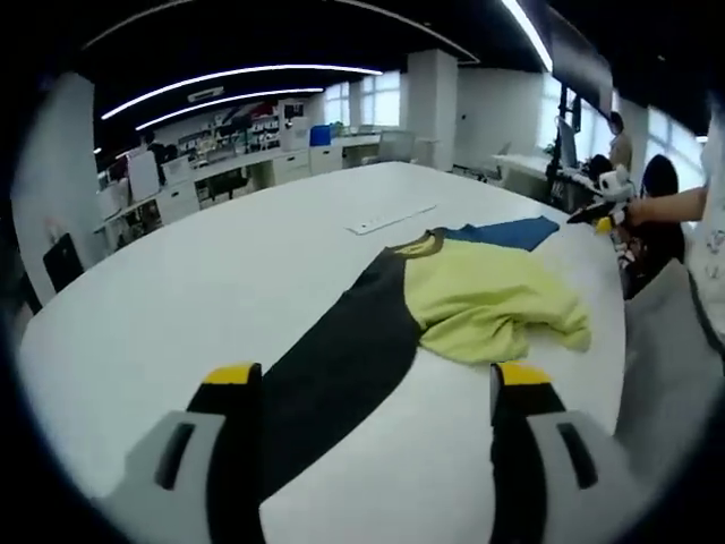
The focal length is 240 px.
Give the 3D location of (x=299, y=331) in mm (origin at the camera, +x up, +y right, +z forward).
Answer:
(-84, -95, 292)

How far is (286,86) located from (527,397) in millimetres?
7005

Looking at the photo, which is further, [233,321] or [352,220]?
[352,220]

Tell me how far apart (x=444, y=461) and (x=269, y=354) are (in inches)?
8.98

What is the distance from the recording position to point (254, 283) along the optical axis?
1.228 ft

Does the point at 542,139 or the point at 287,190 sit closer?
the point at 287,190

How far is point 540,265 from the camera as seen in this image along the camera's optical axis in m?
0.378

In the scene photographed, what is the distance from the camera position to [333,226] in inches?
21.91

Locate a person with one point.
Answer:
(621, 141)

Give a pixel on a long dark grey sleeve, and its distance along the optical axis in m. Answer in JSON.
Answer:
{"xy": [340, 363], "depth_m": 0.251}

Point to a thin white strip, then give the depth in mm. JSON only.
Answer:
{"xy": [391, 219], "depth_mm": 583}

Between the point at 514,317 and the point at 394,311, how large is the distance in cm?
16.3

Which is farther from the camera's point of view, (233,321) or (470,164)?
(470,164)

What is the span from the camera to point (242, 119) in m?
4.334

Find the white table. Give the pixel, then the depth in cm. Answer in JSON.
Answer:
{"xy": [204, 283], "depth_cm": 37.2}

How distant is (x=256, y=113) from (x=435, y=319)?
6.678m

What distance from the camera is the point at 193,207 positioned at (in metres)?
1.629

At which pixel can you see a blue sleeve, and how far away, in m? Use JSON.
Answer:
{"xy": [504, 232], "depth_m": 0.519}

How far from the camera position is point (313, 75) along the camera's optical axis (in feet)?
15.212

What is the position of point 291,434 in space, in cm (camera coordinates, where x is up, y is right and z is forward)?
(-16.0, -7.7, 17.7)

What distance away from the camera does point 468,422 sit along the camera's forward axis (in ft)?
0.609

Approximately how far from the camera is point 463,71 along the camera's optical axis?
3.589 meters
